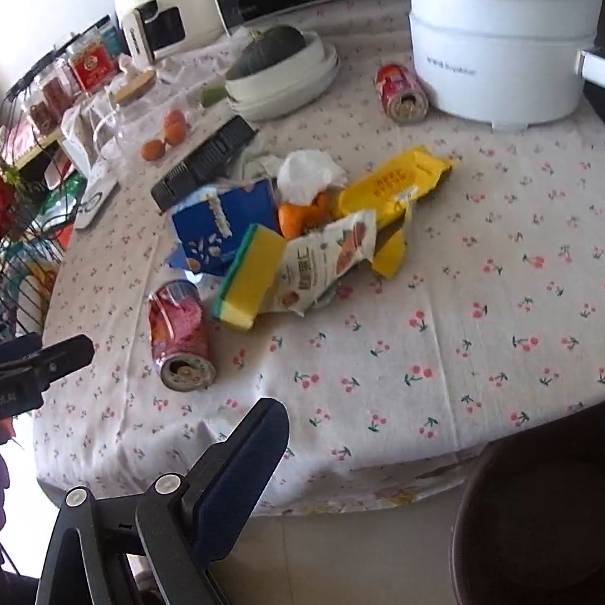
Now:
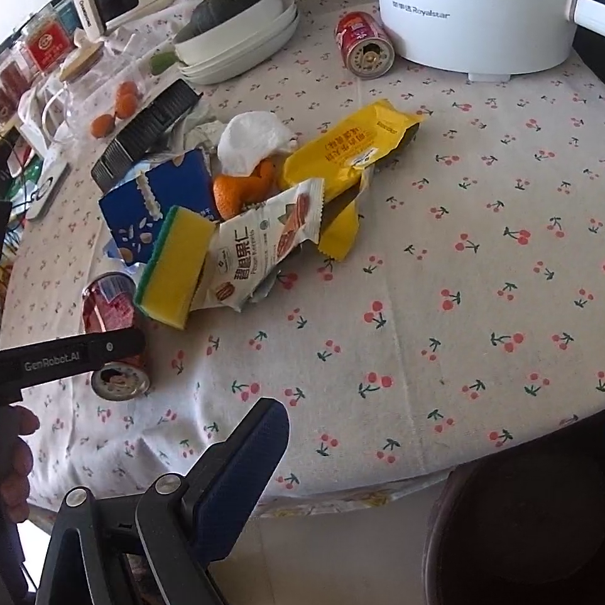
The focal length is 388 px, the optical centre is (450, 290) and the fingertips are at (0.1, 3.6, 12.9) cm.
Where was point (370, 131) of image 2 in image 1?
[411, 172]
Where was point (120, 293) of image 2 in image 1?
[188, 297]
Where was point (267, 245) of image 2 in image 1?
[327, 263]
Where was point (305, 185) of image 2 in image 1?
[360, 215]
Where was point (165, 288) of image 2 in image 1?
[244, 293]
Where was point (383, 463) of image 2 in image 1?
[424, 438]
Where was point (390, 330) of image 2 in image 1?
[431, 333]
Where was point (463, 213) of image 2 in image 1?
[490, 242]
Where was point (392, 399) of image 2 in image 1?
[432, 386]
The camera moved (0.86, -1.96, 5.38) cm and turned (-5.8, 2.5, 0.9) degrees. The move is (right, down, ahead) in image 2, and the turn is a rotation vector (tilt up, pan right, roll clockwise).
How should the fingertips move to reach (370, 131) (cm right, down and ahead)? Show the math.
In image 1: (411, 172)
Lens distortion: too large to triangulate
Depth by eye ≈ 28.1 cm
Right of the camera ≈ -6.3 cm
Down from the camera ≈ -12.5 cm
Offset = (right, down, depth) - fingertips = (-6.3, -12.5, 28.1) - (0.1, 3.6, 12.9) = (-6.4, -16.1, 15.2) cm
Between the fingers? no
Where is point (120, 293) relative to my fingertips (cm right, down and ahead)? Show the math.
In image 1: (188, 297)
Lens distortion: too large to triangulate
Depth by eye ≈ 20.3 cm
Right of the camera ≈ -23.7 cm
Down from the camera ≈ 0.2 cm
Offset = (right, down, depth) - fingertips = (-23.7, 0.2, 20.3) - (0.1, 3.6, 12.9) = (-23.8, -3.4, 7.4) cm
Between the fingers? no
